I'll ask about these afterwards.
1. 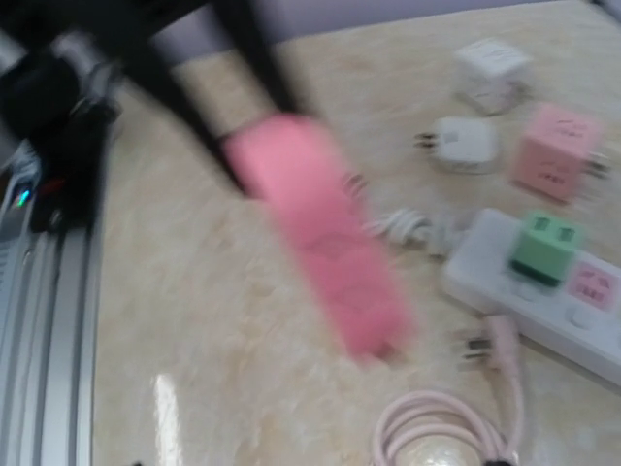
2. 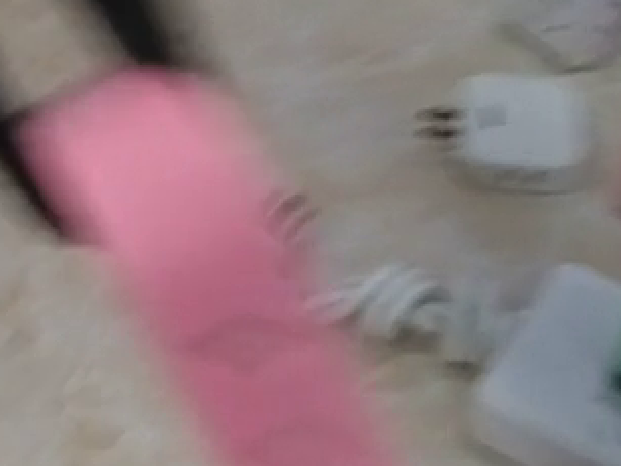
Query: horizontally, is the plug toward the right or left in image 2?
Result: right
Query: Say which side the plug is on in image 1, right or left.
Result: right
